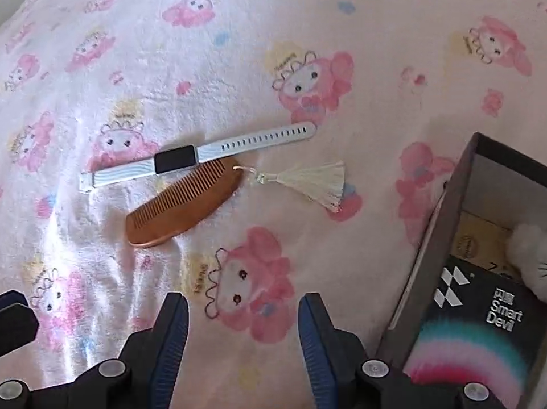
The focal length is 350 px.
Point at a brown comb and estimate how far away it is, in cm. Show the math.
Pixel: (201, 193)
Edge pixels: (129, 242), (235, 168)
Size in the image = √((235 − 129)² + (242 − 168)²) = 129 px
Actual size ≈ 11.6 cm
Depth = focal length × actual size / size in the image = 350 × 11.6 / 129 = 31.5 cm
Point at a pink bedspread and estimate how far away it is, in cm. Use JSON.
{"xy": [394, 0], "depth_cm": 31.0}
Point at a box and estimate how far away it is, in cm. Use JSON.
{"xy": [498, 185], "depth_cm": 17.3}
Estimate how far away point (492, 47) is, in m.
0.266
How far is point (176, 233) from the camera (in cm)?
29.4
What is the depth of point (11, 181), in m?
0.367
